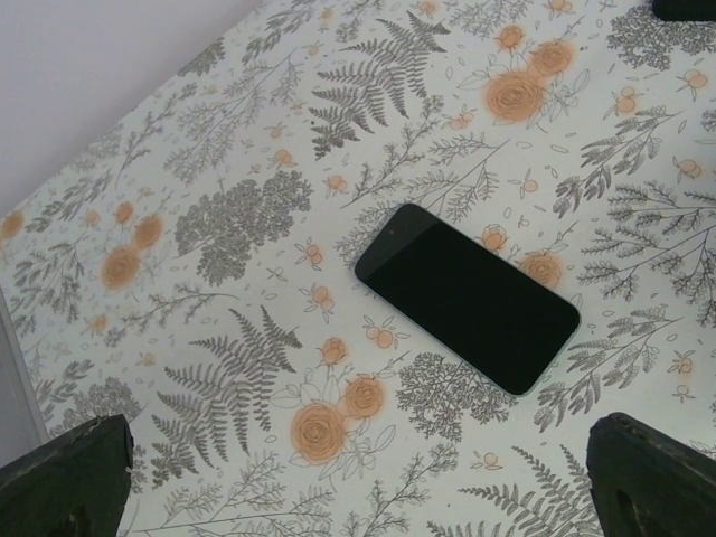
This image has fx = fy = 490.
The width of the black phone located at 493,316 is 6.9 cm.
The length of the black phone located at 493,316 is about 14.5 cm.
